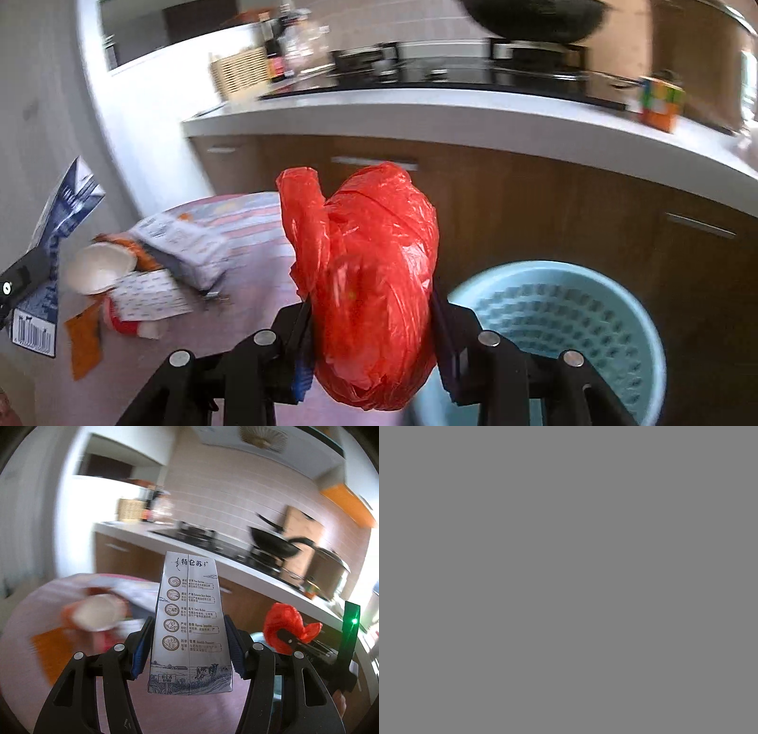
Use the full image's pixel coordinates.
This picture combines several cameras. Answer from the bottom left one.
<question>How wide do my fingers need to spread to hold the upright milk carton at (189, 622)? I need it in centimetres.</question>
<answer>5.2 cm</answer>
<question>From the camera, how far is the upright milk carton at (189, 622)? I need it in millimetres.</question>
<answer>106 mm</answer>
